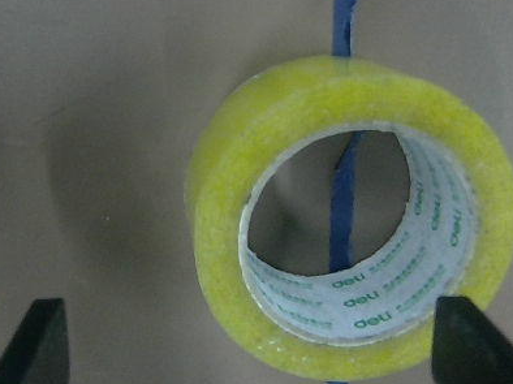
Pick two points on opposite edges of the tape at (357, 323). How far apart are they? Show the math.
Physical size ≈ 11.0 cm
Opposite edges: (296, 374), (396, 73)
Size in pixels = √((396 − 296)² + (374 − 73)²) = 317 px
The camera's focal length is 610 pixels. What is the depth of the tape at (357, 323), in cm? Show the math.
Depth = focal length × physical size / size in pixels = 610 × 11.0 / 317 = 21.2 cm
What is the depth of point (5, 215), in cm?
24.1
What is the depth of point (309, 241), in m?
0.26
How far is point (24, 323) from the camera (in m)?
0.13
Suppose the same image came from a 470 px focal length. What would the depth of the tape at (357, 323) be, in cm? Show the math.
Depth = focal length × physical size / size in pixels = 470 × 11.0 / 317 = 16.3 cm
